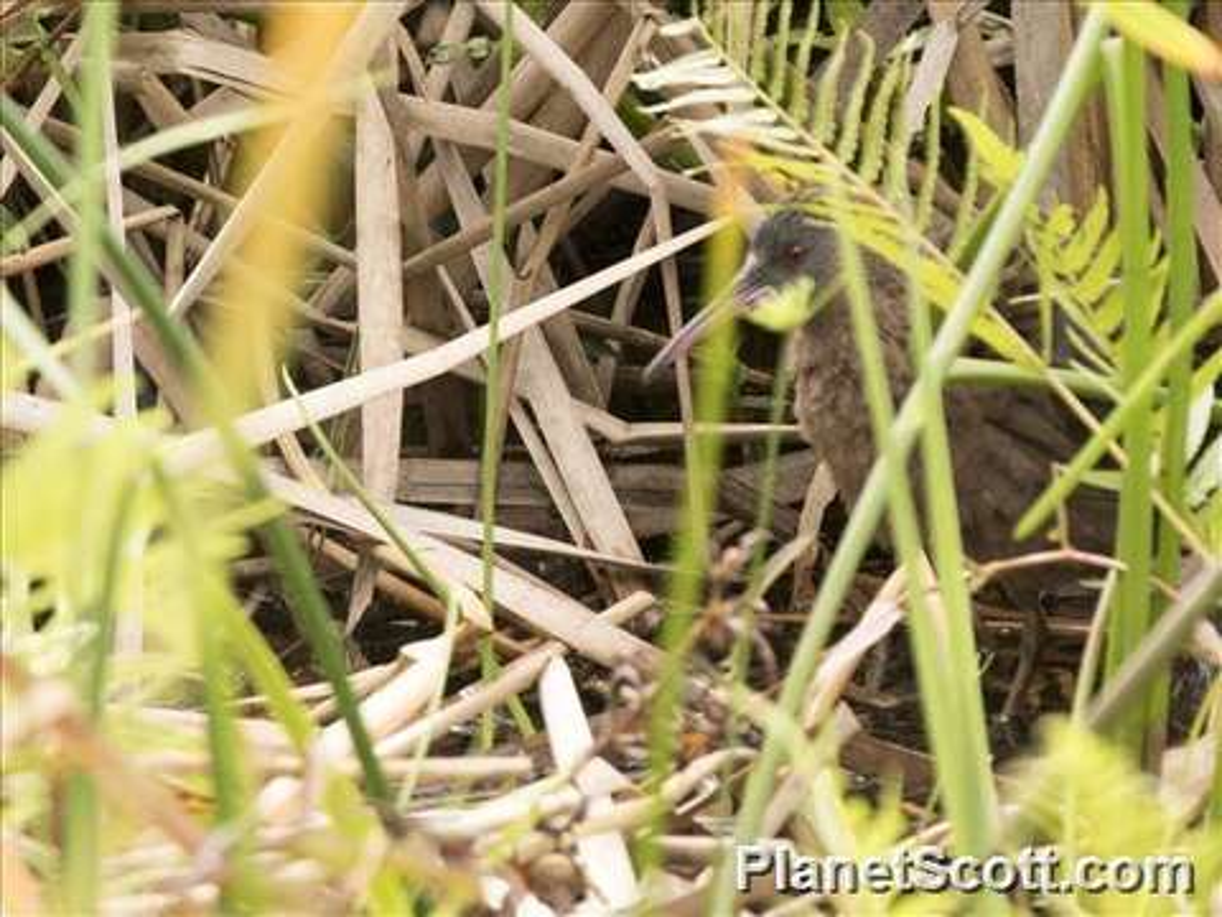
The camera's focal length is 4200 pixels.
For this image, determine the depth of the green leaf at pixel (989,149). Answer: In this image, the depth of the green leaf at pixel (989,149) is roughly 5.2 ft.
Need depth of the tall green reed at pixel (1134,360) from the camera. Answer: The distance between the lens and the tall green reed at pixel (1134,360) is 5.3 ft.
